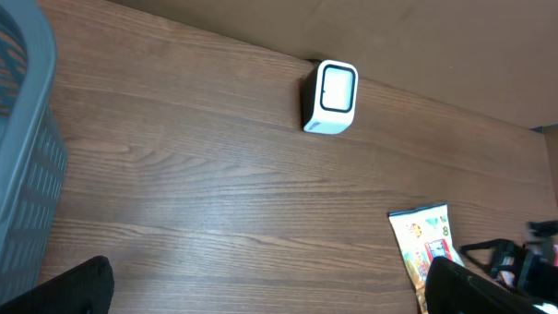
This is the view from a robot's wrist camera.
Operator check: the basket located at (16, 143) left or right of TCP? Answer in a sentence.
Answer: In this image, the basket sits on the gripper's left.
In the direction the fingers point, how far is the basket ahead of the jaws (centimetres)? A rough figure will do. Answer in a sentence.
Answer: Looking down the gripper's axis, the fingertips are behind the basket by 11 centimetres.
